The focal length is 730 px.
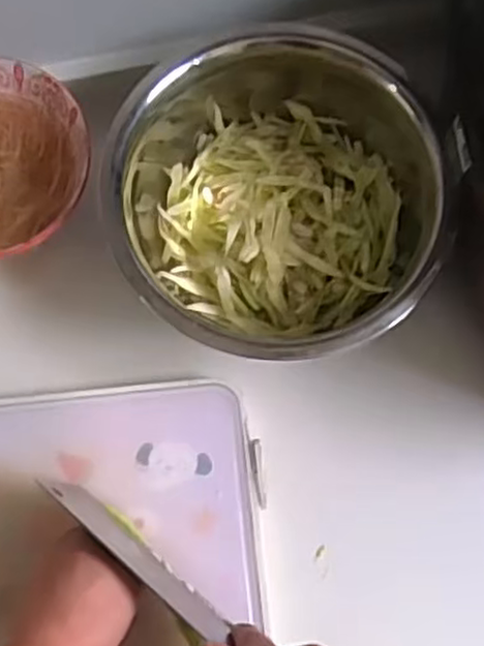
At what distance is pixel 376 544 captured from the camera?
0.596 metres

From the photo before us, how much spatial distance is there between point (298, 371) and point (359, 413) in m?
0.063

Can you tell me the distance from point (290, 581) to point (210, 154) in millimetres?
361

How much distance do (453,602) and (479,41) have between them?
1.362ft

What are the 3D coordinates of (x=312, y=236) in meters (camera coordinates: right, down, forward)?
(0.056, -0.068, 0.585)

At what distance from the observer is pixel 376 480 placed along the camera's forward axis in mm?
606

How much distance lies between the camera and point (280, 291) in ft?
1.927

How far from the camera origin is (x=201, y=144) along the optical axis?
636 mm

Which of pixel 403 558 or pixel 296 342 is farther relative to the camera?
pixel 403 558

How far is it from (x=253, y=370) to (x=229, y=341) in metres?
0.102

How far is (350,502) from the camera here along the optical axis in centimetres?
60.6

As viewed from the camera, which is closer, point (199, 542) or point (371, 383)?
point (199, 542)

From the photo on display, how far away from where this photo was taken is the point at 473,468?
59.0 centimetres

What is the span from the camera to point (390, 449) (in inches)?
23.95

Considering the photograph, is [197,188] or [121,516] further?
[197,188]

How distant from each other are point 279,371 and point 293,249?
107mm

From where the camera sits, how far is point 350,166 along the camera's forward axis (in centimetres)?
60.2

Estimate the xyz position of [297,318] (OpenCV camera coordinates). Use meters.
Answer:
(0.044, -0.003, 0.592)

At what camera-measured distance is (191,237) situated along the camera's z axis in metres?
0.604

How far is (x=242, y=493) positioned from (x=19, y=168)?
320 mm

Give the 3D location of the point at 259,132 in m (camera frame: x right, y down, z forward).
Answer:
(0.014, -0.159, 0.629)
